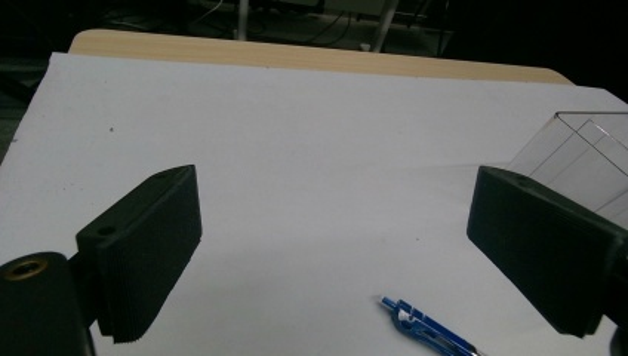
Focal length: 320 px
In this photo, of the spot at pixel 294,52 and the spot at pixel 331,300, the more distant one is the spot at pixel 294,52.
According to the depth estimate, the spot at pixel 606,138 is 238mm from the camera.
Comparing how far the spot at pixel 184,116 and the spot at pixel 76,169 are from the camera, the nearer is the spot at pixel 76,169.
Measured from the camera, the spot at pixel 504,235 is 89mm away.
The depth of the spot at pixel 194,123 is 276mm.
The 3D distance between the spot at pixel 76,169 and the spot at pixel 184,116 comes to 91mm.
